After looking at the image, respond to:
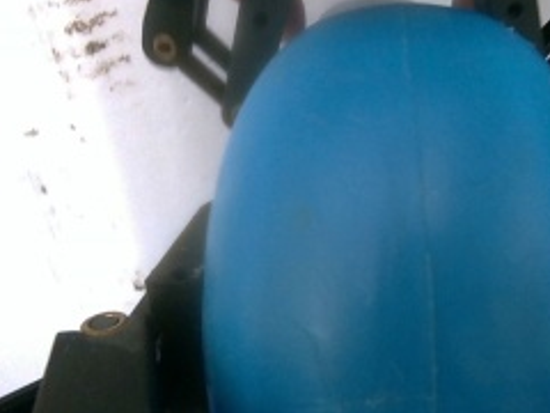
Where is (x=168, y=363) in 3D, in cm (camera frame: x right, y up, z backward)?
(-1.7, -2.5, -8.1)

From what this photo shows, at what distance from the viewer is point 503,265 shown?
6.1cm

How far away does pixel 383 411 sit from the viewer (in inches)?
2.40

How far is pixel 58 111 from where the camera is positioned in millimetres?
281

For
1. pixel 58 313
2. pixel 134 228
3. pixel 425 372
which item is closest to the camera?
pixel 425 372

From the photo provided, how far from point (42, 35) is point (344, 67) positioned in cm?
24.3

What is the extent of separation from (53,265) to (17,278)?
0.026 meters

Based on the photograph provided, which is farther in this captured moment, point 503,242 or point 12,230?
point 12,230

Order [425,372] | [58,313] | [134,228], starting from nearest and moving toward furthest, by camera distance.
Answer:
[425,372], [134,228], [58,313]

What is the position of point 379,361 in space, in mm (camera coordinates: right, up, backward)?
(13, -20, -62)

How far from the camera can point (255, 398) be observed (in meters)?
0.066

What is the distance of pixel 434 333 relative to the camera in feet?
0.200

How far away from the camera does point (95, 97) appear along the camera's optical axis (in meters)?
0.275

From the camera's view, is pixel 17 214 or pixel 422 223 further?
pixel 17 214

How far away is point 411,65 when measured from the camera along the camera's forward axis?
0.070 meters

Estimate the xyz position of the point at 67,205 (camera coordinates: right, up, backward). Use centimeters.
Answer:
(-11.6, 0.1, -29.8)

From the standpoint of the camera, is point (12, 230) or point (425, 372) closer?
point (425, 372)

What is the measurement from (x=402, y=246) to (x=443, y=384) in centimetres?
1.8

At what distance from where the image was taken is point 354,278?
6.4cm

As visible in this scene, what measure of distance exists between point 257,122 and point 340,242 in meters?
0.023

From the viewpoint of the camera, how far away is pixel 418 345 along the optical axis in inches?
2.41

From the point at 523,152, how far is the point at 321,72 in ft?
0.101

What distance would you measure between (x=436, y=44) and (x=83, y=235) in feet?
0.885
